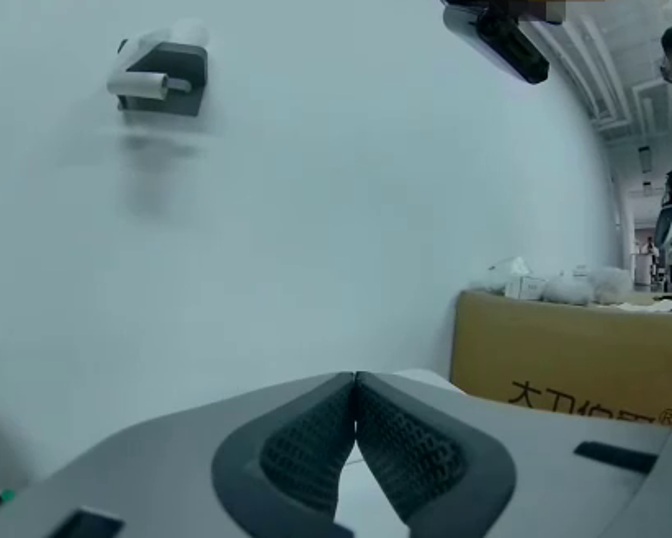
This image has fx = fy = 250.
**I need to know if pixel (203, 318) is closer than 30 cm to the camera.**
No

**Which is further into the scene, pixel (285, 48) or pixel (362, 468)?**
Pixel (285, 48)

**Camera-to-pixel (460, 354) range?**
69.6 cm

**How distant is pixel (285, 48) from pixel (363, 367)?**
84.6 cm

**Let me know the depth of pixel (363, 367).**
61.8 cm

**Compute the depth of pixel (450, 318) in camera coordinates.**
71.3 cm

